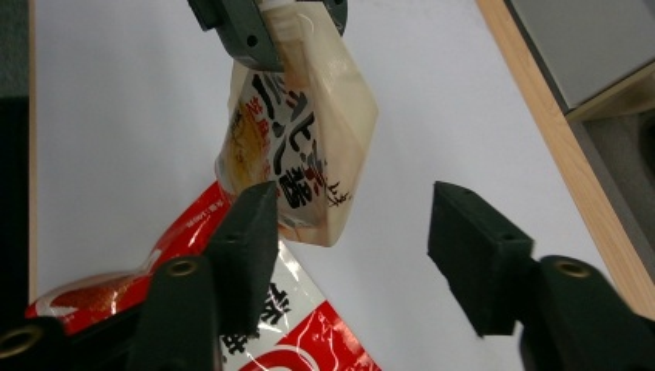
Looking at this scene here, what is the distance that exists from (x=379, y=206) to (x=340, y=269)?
0.227 ft

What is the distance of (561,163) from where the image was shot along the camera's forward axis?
0.42 m

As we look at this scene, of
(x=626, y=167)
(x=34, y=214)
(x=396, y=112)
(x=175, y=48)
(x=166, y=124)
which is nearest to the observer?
(x=34, y=214)

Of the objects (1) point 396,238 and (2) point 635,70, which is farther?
(2) point 635,70

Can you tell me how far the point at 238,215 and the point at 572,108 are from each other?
1.63 m

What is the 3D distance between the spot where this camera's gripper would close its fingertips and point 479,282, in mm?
48

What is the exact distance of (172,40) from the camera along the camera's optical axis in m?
0.31

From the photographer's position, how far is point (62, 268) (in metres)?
0.22

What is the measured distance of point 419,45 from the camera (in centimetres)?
40.0

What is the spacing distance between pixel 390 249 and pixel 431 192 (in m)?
0.07

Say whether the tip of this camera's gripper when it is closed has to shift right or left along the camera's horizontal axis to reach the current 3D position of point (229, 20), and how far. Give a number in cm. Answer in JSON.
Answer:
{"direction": "left", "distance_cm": 3.5}

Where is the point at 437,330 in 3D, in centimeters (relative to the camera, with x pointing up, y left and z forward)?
(-12.1, -9.3, 27.9)

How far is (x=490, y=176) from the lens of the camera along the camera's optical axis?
35.5 centimetres

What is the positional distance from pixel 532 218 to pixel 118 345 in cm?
38.5

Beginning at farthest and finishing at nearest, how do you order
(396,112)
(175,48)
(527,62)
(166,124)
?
(527,62)
(396,112)
(175,48)
(166,124)

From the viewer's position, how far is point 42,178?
0.24 metres

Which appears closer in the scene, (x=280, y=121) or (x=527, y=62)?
(x=280, y=121)

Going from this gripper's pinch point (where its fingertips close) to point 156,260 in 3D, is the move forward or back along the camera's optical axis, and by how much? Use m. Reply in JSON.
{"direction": "forward", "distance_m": 0.107}

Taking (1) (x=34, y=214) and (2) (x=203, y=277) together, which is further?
(1) (x=34, y=214)

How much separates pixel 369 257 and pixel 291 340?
92mm

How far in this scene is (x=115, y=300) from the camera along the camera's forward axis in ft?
0.67

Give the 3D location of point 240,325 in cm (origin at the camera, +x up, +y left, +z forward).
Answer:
(-3.0, 1.8, 7.1)

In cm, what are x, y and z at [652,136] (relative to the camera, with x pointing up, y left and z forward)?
(21.7, -146.5, 150.0)

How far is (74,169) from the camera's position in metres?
0.25

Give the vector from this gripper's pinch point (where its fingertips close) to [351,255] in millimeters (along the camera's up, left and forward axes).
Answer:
(-53, -12, 169)

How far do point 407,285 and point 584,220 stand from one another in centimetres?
26.7

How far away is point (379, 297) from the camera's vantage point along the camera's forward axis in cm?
27.5
